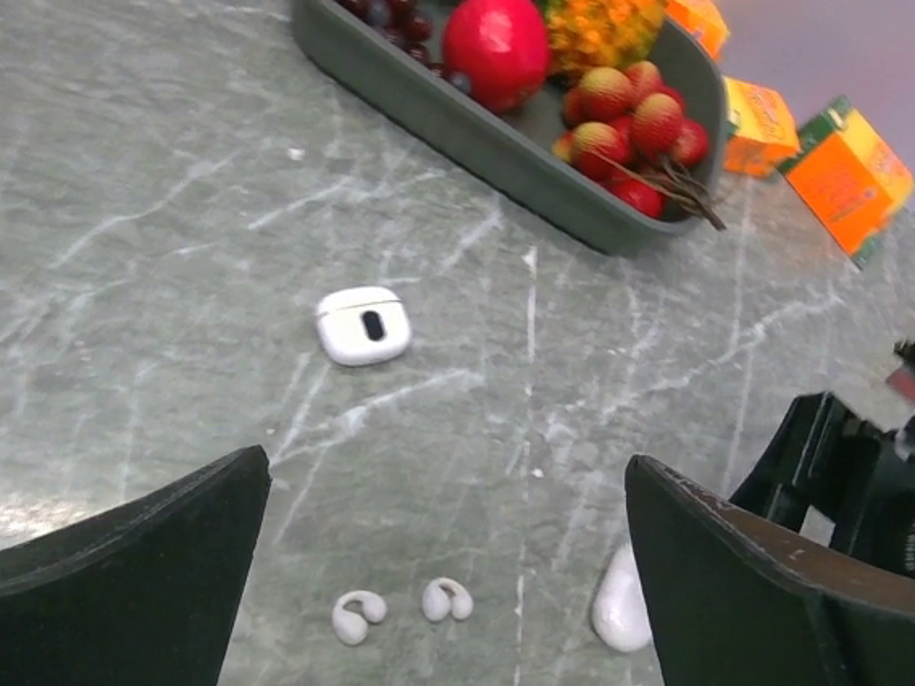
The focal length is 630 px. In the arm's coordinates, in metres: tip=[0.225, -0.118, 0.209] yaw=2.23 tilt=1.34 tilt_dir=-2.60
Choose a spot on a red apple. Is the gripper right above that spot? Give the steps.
Red apple: at (496, 39)
Going straight down, the gripper lands at: (273, 576)
Offset right in the image ≈ 0.083 m
Offset up in the image ≈ 0.357 m
Image right, in the arm's axes = (cos(yaw), sin(yaw)) = (cos(2.23), sin(2.23)) = (-0.612, 0.790)
Image up, in the arm's axes = (-sin(yaw), cos(yaw)) = (-0.790, -0.612)
Move = offset right · image right + offset up · image up = 0.083 · (-0.612, 0.790) + 0.357 · (-0.790, -0.612) = (-0.333, -0.153) m
Goal = tip + move = (0.225, -0.118) + (-0.333, -0.153) = (-0.108, -0.271) m
Length of the move = √((-0.333)² + (-0.153)²) = 0.366 m
Lined up (within 0.02 m)? 0.366 ≥ 0.02, so no
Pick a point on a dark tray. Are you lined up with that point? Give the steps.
Dark tray: at (502, 152)
Going straight down, the gripper lands at: (273, 576)
Offset right in the image ≈ 0.103 m
Offset up in the image ≈ 0.285 m
Image right, in the arm's axes = (cos(yaw), sin(yaw)) = (cos(2.23), sin(2.23)) = (-0.612, 0.790)
Image up, in the arm's axes = (-sin(yaw), cos(yaw)) = (-0.790, -0.612)
Move = offset right · image right + offset up · image up = 0.103 · (-0.612, 0.790) + 0.285 · (-0.790, -0.612) = (-0.288, -0.093) m
Goal = tip + move = (0.225, -0.118) + (-0.288, -0.093) = (-0.063, -0.211) m
Length of the move = √((-0.288)² + (-0.093)²) = 0.303 m
Lined up (within 0.02 m)? 0.303 ≥ 0.02, so no
